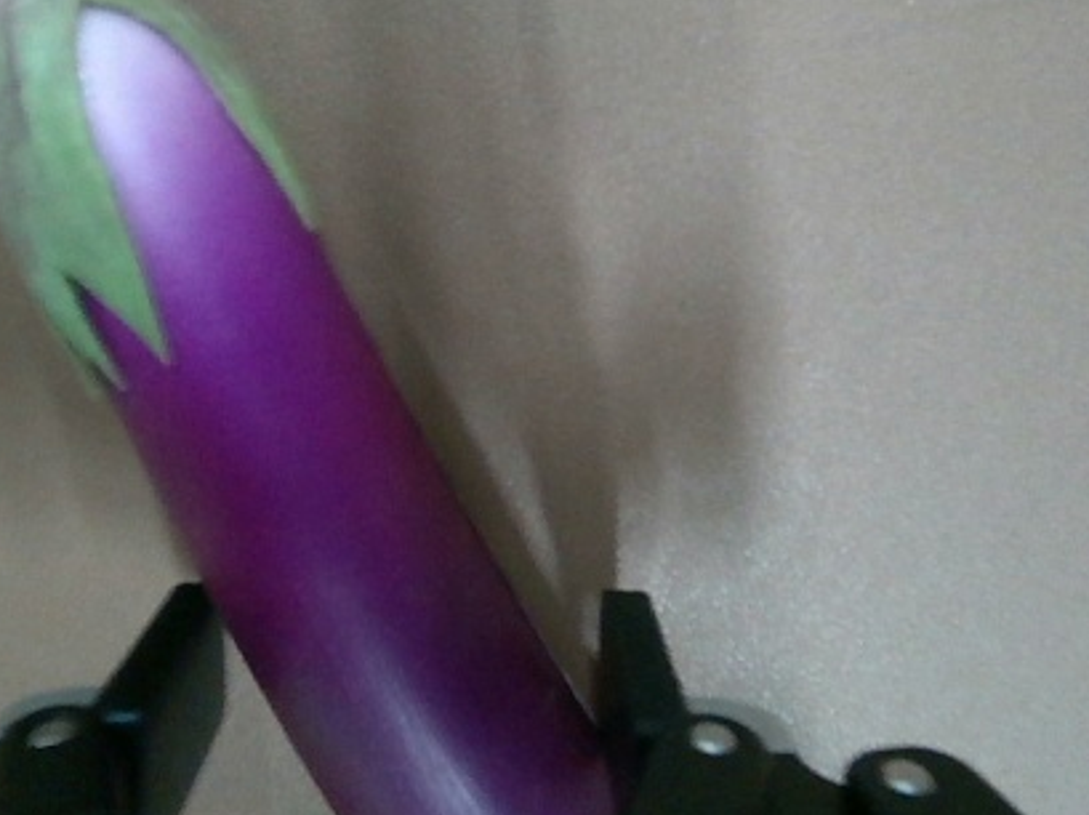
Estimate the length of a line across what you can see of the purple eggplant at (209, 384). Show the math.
Actual size ≈ 3.1 cm
Endpoints: (127, 429), (353, 308)
Apparent size = √((353 − 127)² + (429 − 308)²) = 256 px
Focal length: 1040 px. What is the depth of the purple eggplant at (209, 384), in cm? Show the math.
Distance = focal length × actual size / apparent size = 1040 × 3.1 / 256 = 12.6 cm
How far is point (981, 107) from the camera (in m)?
0.15
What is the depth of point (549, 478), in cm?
16.0
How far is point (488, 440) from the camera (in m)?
0.16
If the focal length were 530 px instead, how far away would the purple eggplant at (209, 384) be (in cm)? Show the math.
Distance = focal length × actual size / apparent size = 530 × 3.1 / 256 = 6.4 cm
